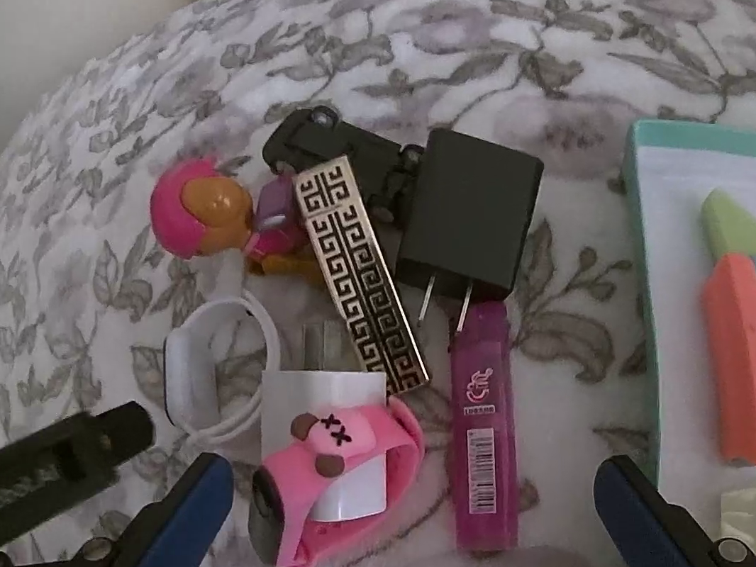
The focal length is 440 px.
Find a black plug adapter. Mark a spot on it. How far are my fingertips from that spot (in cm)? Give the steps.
Where the fingertips would meet: at (413, 448), depth ≈ 12.9 cm
Black plug adapter: at (474, 192), depth ≈ 13.3 cm
Forward = object depth - fingertip depth = 13.3 - 12.9 = 0.4 cm
Right of the fingertips ≈ 2.0 cm
Down from the fingertips ≈ -8.0 cm
Distance = √(forward² + right² + down²) = √(0.4² + 2.0² + (-8.0)²) = 8.3 cm
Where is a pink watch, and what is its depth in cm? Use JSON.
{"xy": [337, 441], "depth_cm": 9.7}
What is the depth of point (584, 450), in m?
0.128
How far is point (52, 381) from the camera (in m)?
0.199
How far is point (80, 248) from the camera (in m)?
0.232
